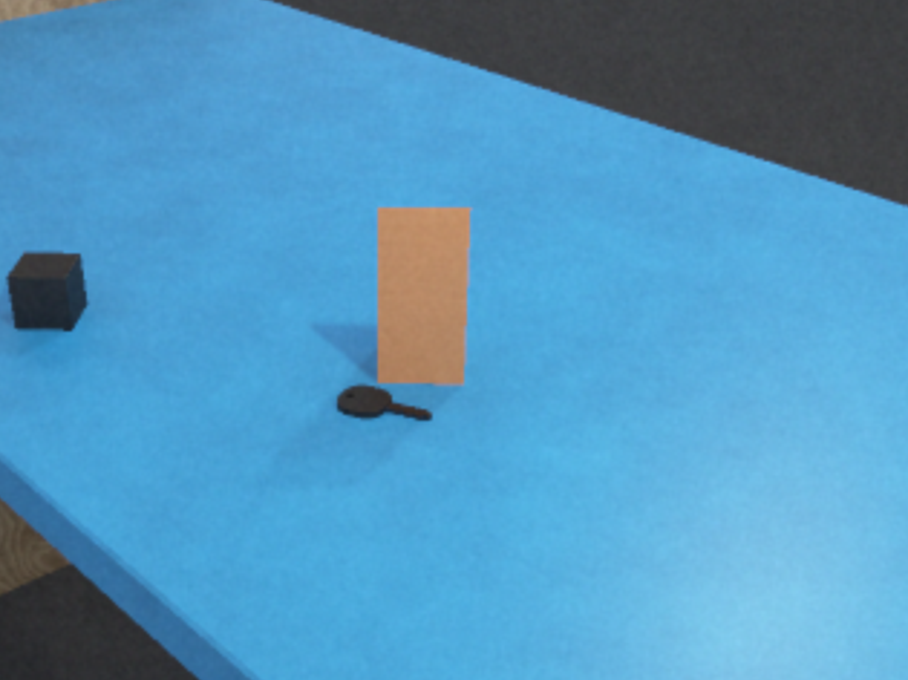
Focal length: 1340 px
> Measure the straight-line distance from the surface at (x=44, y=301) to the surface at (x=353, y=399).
Around 18.8 centimetres.
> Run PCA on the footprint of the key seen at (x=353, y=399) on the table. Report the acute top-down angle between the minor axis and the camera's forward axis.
Around 22 degrees.
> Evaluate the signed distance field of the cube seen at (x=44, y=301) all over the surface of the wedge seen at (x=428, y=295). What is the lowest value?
Around 16.9 centimetres.
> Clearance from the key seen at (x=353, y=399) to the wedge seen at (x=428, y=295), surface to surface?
Around 0.9 centimetres.
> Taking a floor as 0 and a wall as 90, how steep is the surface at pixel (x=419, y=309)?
Around 90 degrees.
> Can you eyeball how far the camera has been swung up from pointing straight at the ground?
Around 62 degrees.
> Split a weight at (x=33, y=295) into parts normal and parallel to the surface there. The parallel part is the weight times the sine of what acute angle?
Around 90 degrees.
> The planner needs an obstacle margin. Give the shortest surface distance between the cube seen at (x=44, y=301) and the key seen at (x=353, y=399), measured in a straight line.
Around 16.7 centimetres.
